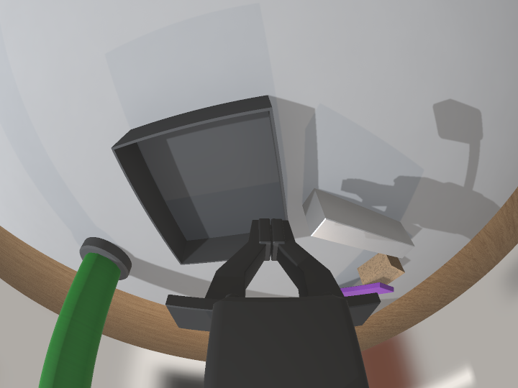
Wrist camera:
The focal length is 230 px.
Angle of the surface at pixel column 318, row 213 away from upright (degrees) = 0
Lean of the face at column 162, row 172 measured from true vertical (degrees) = 90
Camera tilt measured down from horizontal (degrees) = 52
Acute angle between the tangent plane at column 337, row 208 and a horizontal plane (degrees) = 90
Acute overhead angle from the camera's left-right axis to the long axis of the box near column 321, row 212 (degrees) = 24
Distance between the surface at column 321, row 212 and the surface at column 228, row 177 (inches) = 4
